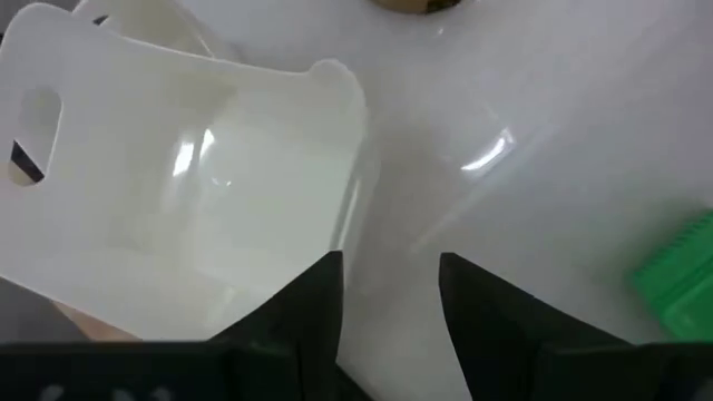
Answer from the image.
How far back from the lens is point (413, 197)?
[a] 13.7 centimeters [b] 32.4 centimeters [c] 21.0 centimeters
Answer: b
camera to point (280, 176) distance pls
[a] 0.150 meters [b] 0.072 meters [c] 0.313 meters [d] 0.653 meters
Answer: c
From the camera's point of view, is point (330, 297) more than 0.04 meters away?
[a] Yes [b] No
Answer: a
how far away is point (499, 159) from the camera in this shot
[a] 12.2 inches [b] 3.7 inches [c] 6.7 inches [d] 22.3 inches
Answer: a
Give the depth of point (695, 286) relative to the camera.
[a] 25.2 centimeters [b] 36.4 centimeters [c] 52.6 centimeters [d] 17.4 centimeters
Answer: a
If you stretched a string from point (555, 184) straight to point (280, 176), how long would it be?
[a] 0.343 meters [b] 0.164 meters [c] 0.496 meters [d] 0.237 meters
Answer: d
